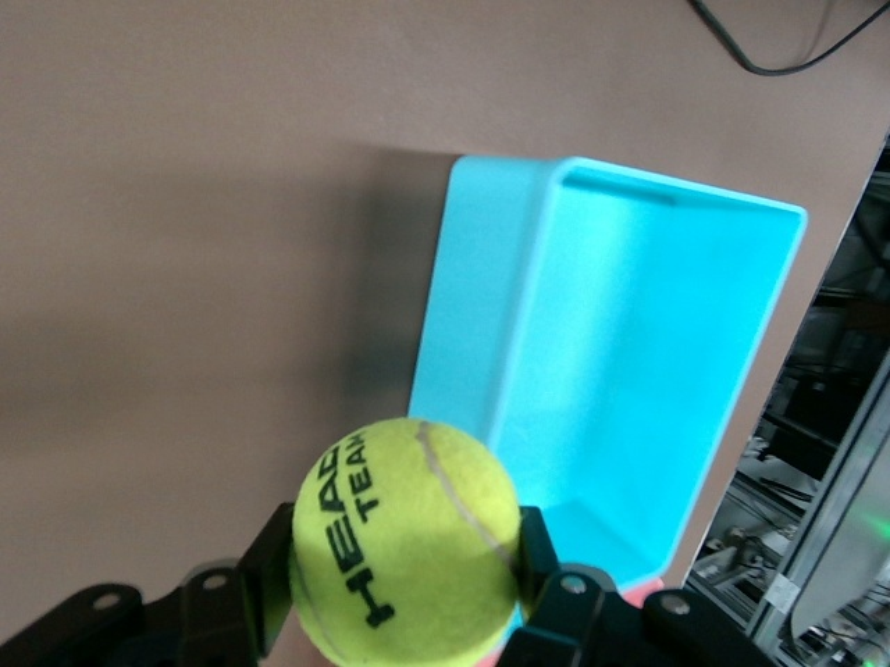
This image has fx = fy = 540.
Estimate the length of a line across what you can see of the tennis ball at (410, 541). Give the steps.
Physical size ≈ 5.6 cm
Edge pixels: (292, 541), (518, 541)
Apparent size = 518 - 292 = 226 px
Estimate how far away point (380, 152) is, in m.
0.291
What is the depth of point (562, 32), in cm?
32.6
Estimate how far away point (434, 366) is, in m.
0.339
